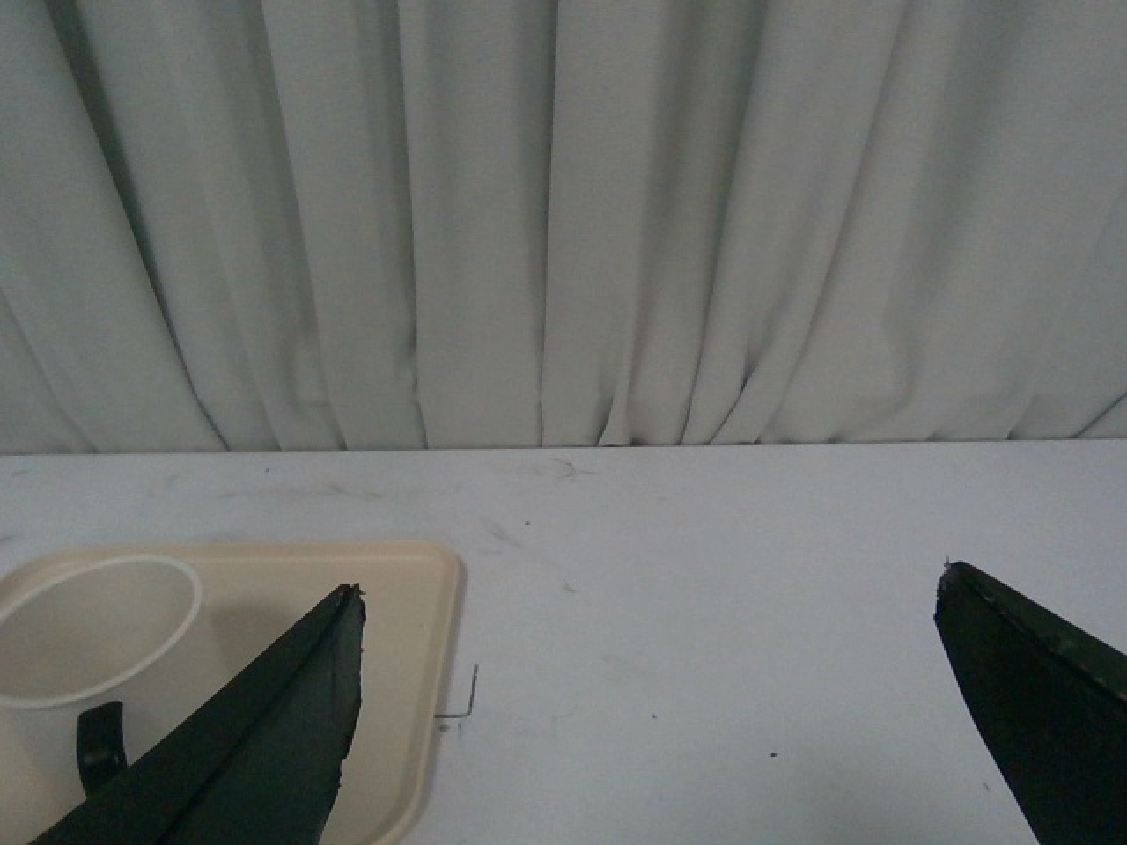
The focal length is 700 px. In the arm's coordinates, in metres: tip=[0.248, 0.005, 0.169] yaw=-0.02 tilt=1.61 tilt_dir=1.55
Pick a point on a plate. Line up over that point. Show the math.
Plate: pixel (397, 705)
Spot straight below the gripper: below the image
Offset right in the image ≈ -0.108 m
Offset up in the image ≈ 0.201 m
Image right, in the arm's axes = (cos(yaw), sin(yaw)) = (cos(-0.02), sin(-0.02)) = (1.000, -0.020)
Image up, in the arm's axes = (-sin(yaw), cos(yaw)) = (0.020, 1.000)
Move = offset right × image right + offset up × image up = -0.108 × (1.000, -0.020) + 0.201 × (0.020, 1.000) = (-0.104, 0.203) m
Goal = tip + move = (0.248, 0.005) + (-0.104, 0.203) = (0.144, 0.208) m
Distance to move = √((-0.104)² + 0.203²) = 0.228 m
Lined up to begin with (within 0.02 m)? 0.228 ≥ 0.02, so no
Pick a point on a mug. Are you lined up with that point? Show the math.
Mug: pixel (88, 634)
Spot straight below the gripper: below the image
Offset right in the image ≈ -0.264 m
Offset up in the image ≈ 0.197 m
Image right, in the arm's axes = (cos(yaw), sin(yaw)) = (cos(-0.02), sin(-0.02)) = (1.000, -0.020)
Image up, in the arm's axes = (-sin(yaw), cos(yaw)) = (0.020, 1.000)
Move = offset right × image right + offset up × image up = -0.264 × (1.000, -0.020) + 0.197 × (0.020, 1.000) = (-0.260, 0.202) m
Goal = tip + move = (0.248, 0.005) + (-0.260, 0.202) = (-0.012, 0.207) m
Distance to move = √((-0.260)² + 0.202²) = 0.329 m
Lined up (within 0.02 m)? 0.329 ≥ 0.02, so no
